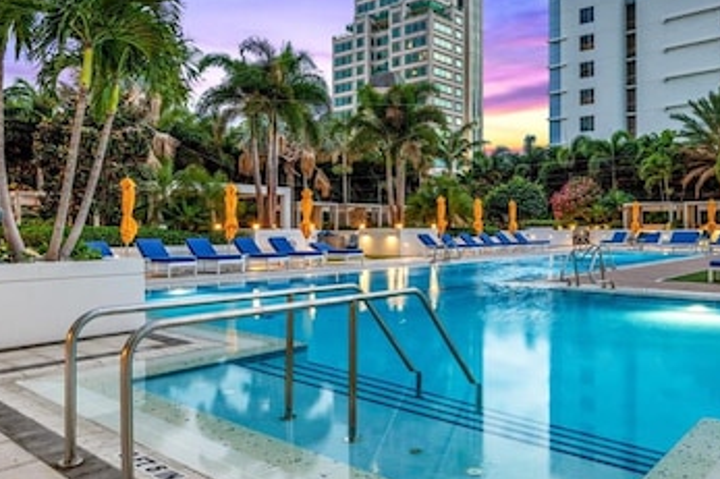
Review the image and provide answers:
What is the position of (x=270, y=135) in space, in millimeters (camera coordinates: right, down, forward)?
(-3092, -3797, 23302)

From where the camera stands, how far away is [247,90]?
75.5 feet

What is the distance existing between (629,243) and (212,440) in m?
27.5

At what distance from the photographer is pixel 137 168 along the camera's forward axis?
23125 mm

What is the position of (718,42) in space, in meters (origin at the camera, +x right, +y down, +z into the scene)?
(28.05, -15.45, 44.79)

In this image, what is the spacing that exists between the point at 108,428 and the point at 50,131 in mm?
21327

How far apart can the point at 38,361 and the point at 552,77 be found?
2288 inches

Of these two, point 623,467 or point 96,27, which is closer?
point 623,467

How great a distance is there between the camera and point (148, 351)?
23.5 ft

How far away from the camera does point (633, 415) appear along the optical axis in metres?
4.91

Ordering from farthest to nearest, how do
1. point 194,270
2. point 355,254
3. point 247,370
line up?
point 355,254 → point 194,270 → point 247,370

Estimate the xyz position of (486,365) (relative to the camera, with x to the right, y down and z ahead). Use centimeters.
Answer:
(143, 140, 679)

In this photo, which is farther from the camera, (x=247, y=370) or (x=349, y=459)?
(x=247, y=370)

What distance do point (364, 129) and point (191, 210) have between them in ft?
25.2

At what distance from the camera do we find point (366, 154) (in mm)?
28962

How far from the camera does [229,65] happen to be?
75.4 ft

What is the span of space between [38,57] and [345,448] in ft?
20.4

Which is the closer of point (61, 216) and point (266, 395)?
point (266, 395)

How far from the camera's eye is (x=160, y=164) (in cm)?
2575

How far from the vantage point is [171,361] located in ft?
22.3

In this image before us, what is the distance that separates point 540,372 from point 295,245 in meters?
13.9

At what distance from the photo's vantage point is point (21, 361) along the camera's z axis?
660cm

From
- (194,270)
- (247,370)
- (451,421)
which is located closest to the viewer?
(451,421)
